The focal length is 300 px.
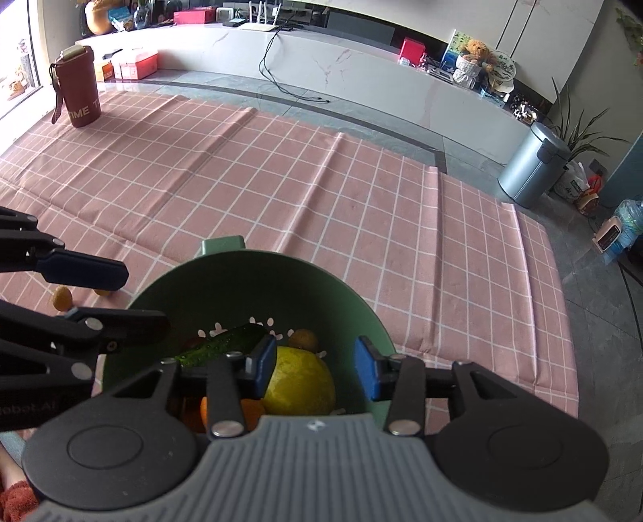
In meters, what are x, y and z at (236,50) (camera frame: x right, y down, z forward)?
(-0.466, -1.267, 1.347)

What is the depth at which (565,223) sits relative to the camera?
1.339 meters

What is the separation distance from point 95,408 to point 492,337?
1.233 feet

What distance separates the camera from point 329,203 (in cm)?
38.3

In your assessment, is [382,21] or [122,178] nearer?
[122,178]

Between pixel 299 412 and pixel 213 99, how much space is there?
1.552m

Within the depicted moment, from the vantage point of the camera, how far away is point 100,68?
129.6 centimetres

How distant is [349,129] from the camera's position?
1.294m

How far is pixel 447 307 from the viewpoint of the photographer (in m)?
0.326

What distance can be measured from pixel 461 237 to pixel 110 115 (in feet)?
2.222

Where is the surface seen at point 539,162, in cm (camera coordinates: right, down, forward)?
(104.8, -50.6, 106.2)

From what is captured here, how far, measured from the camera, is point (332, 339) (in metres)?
0.243

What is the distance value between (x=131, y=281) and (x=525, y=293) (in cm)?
50.8

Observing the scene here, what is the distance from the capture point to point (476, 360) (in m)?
0.291

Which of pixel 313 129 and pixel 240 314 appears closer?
pixel 240 314

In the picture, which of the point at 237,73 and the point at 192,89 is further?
the point at 237,73

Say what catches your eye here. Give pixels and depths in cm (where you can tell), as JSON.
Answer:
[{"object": "pink checked tablecloth", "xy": [321, 192], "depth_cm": 39.2}, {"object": "metal pedal bin", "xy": [530, 164], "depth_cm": 111.2}, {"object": "dark red tumbler", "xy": [78, 86]}, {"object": "small brown round fruit", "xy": [304, 339], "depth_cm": 24.2}, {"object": "long white marble-look counter", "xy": [361, 77], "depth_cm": 135.0}, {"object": "large yellow pear-like fruit", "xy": [302, 386], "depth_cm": 19.0}]

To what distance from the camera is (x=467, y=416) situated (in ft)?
0.182
